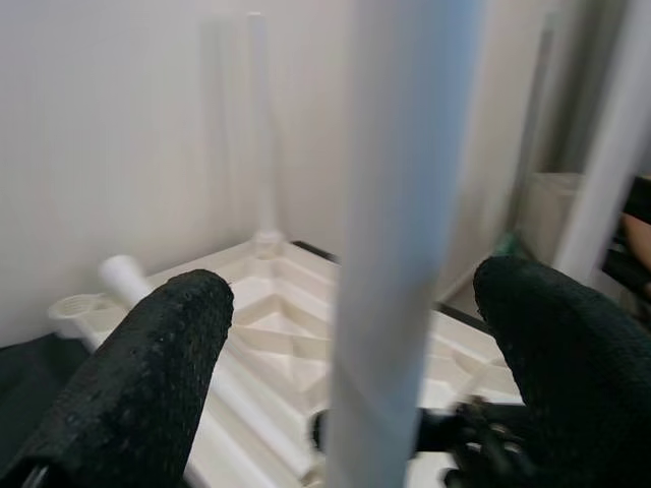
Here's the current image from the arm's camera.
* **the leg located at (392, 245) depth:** 9 cm.
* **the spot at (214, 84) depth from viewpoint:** 64 cm.
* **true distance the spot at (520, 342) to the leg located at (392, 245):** 3 cm.
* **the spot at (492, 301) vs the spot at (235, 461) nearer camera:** The spot at (492, 301).
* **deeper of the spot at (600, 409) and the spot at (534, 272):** The spot at (534, 272).
